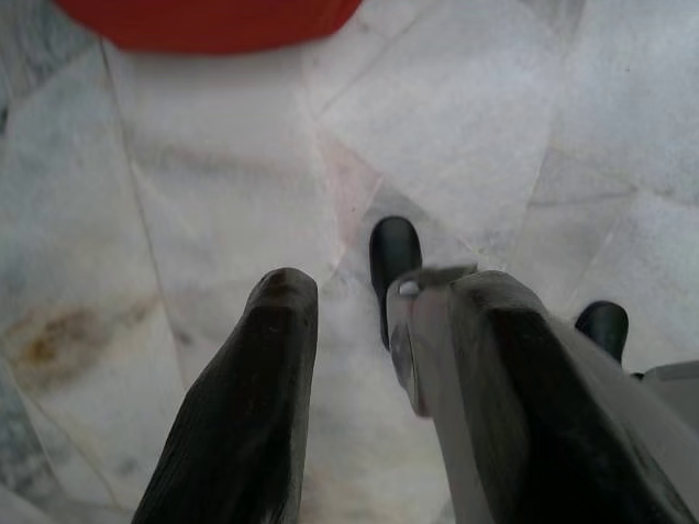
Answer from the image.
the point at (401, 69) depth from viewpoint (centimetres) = 61
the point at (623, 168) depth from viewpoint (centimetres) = 61
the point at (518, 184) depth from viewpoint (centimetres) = 62
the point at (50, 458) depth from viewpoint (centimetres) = 70
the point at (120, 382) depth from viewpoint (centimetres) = 68
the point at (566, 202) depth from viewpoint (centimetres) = 62
